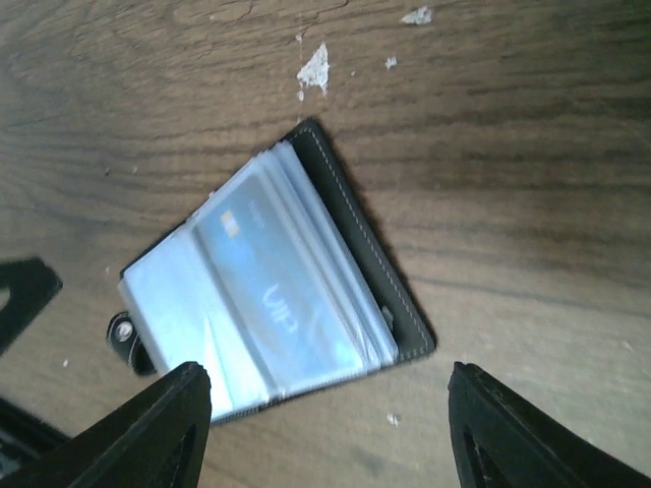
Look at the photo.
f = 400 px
- pointing line of jaws within 2 centimetres of the blue credit card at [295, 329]
- No
- What is the current distance between the fingertips and the black card holder at [412, 330]?
- Approximately 6.6 centimetres
- Is the gripper currently to the right of the silver snap, so that it must move left?
- Yes
- Tell me the distance from the camera to the silver snap.
- Approximately 23.2 centimetres
- 3 centimetres forward along the gripper axis — would that still leave it short of the blue credit card?
- Yes
